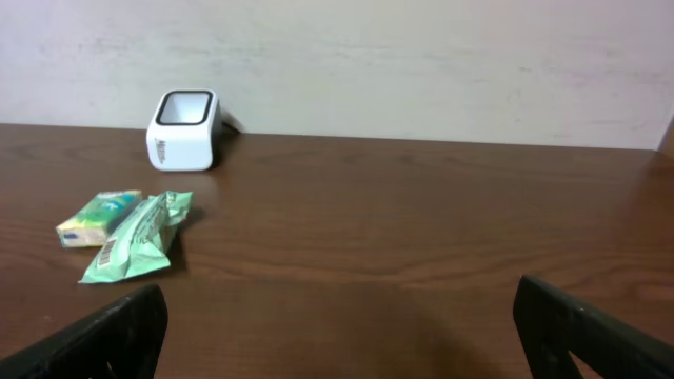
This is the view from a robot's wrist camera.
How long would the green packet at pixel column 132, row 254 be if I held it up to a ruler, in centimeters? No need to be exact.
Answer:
11 cm.
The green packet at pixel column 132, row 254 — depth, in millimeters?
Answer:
298 mm.
